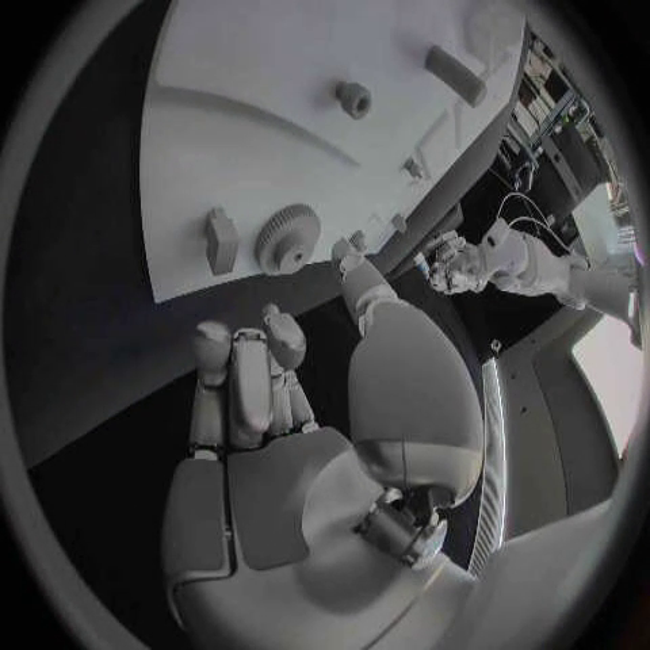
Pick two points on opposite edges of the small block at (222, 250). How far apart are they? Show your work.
Physical span ≈ 3.0 cm
Opposite edges: (222, 209), (222, 274)
Span in the image = 274 - 209 = 65 px
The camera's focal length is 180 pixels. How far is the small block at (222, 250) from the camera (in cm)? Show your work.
Depth = focal length · physical span / span in the image = 180 · 3.0 / 65 = 8.3 cm
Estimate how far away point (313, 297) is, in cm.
35.8
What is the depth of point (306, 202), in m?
0.131
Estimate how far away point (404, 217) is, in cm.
30.1
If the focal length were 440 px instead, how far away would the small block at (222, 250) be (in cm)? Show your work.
Depth = focal length · physical span / span in the image = 440 · 3.0 / 65 = 20.3 cm
